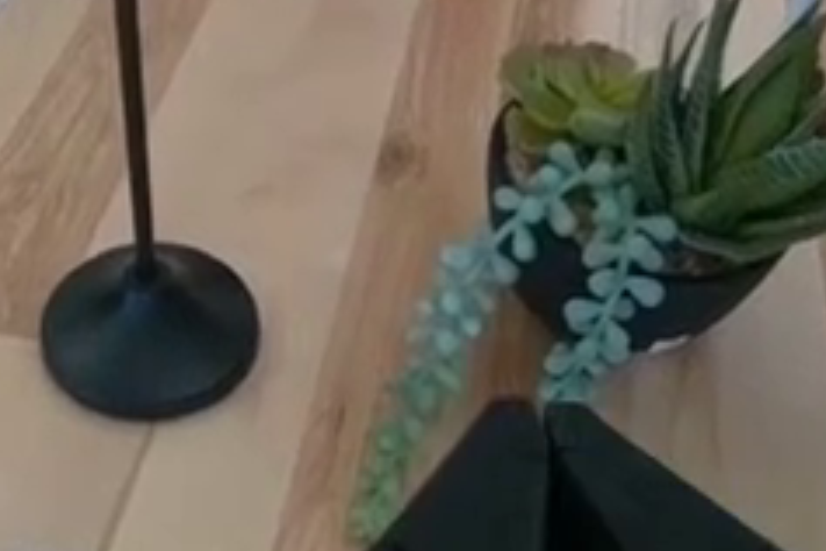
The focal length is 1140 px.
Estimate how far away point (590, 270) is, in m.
0.328
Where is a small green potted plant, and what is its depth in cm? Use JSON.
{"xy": [667, 172], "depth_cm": 32.5}
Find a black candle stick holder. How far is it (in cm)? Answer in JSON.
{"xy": [148, 333], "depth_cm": 34.5}
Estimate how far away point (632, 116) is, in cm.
33.9
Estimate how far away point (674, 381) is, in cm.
38.0
